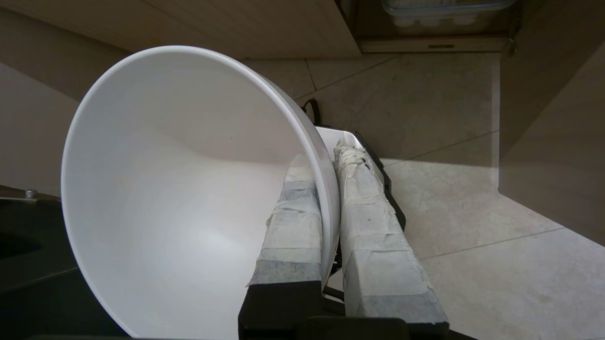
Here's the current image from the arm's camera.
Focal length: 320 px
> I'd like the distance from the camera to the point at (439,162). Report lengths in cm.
106.3 cm
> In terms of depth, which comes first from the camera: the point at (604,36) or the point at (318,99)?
the point at (604,36)
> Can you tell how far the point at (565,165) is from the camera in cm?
54.7 cm
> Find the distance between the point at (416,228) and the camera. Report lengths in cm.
110.4 cm
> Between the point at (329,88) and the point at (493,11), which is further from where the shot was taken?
the point at (329,88)
